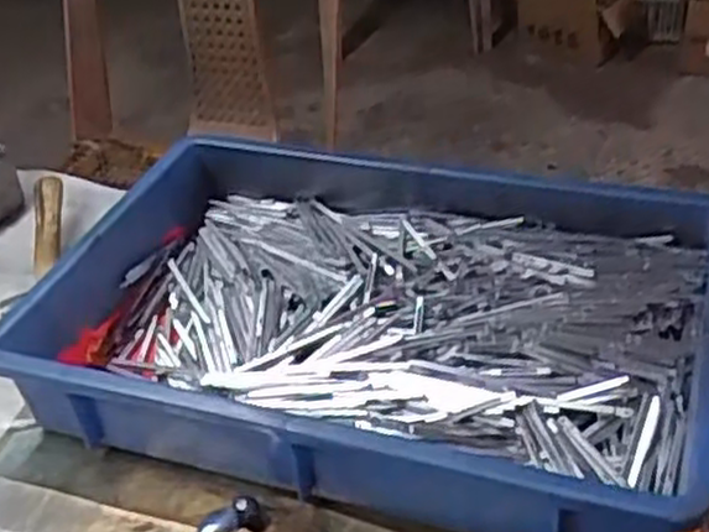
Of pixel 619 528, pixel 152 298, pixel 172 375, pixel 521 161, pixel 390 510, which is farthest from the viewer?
pixel 521 161

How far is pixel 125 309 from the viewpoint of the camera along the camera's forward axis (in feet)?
2.170

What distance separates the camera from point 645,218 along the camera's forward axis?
64.6cm

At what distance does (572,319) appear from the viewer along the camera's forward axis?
576mm

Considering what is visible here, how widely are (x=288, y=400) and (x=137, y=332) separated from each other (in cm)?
15.4

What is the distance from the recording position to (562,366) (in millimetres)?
548

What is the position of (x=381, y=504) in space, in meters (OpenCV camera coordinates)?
(0.015, 0.134, 0.516)

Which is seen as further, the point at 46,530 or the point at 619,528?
the point at 46,530

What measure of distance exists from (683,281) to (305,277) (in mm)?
255

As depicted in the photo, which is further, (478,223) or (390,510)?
(478,223)

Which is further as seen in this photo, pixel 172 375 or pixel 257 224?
pixel 257 224

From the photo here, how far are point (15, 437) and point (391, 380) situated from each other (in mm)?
251

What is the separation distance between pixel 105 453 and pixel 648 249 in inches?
15.03

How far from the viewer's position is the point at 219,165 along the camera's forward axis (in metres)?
0.721

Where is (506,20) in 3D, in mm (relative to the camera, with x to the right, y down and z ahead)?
(305, -492, 1892)

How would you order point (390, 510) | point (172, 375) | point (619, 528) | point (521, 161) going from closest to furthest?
point (619, 528)
point (390, 510)
point (172, 375)
point (521, 161)

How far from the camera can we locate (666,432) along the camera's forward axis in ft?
1.670

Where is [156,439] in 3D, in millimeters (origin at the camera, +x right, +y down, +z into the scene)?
(-120, 105, 553)

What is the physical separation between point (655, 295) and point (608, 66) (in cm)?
133.0

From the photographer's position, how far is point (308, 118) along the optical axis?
1914 mm

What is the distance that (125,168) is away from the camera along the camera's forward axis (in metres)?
1.096

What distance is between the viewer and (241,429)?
1.676 feet

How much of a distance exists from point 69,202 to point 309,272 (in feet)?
0.841
